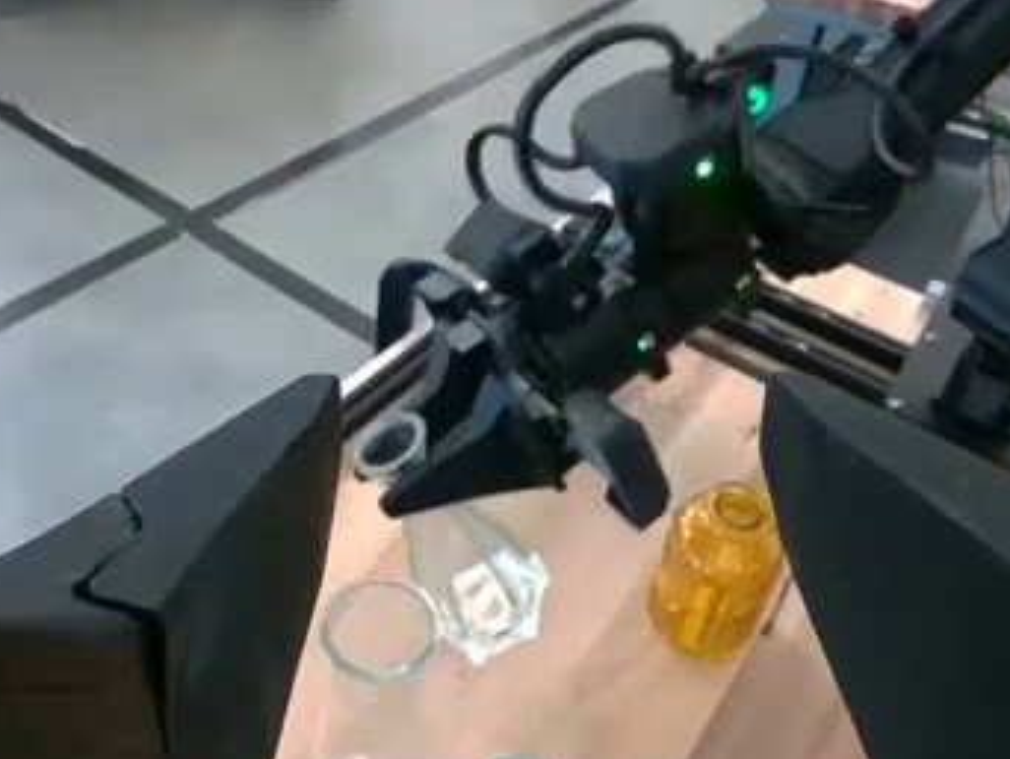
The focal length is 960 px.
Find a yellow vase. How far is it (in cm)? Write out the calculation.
Pixel: (713, 589)
Edge pixels: (690, 655), (746, 487)
Span in the image = √((746 - 690)² + (655 - 487)²) = 177 px
Physical span ≈ 9.9 cm
Distance from the camera = focal length × physical span / span in the image = 960 × 9.9 / 177 = 53.7 cm
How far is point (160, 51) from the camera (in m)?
3.211
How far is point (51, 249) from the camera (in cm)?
227.3
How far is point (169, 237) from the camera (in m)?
2.356
